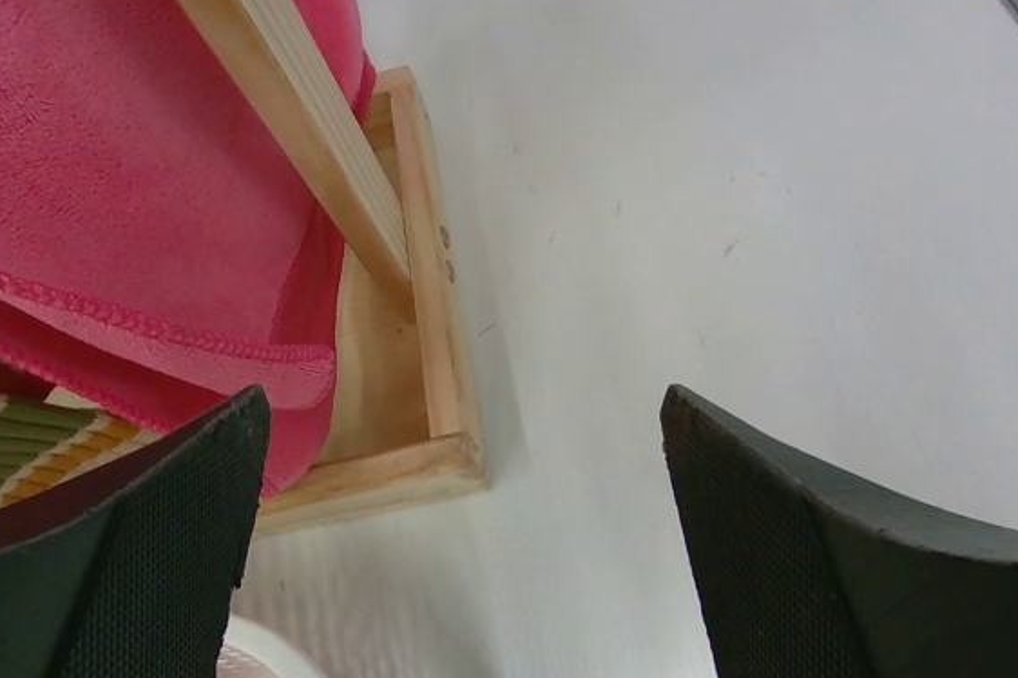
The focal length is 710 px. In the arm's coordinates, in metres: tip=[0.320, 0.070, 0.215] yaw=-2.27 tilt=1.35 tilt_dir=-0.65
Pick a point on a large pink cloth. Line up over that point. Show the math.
Large pink cloth: at (109, 229)
Where the gripper would land: (560, 548)
Gap right in the image ≈ -0.098 m
Gap up in the image ≈ 0.056 m
Image right, in the arm's axes = (cos(yaw), sin(yaw)) = (cos(-2.27), sin(-2.27)) = (-0.644, -0.765)
Image up, in the arm's axes = (-sin(yaw), cos(yaw)) = (0.765, -0.644)
Move = gap right * image right + gap up * image up = -0.098 * (-0.644, -0.765) + 0.056 * (0.765, -0.644) = (0.106, 0.039) m
Target = tip + move = (0.320, 0.070) + (0.106, 0.039) = (0.426, 0.109) m
Length of the move = sqrt(0.106^2 + 0.039^2) = 0.113 m
Already lined up (within 0.02 m)? 0.113 >= 0.02, so no
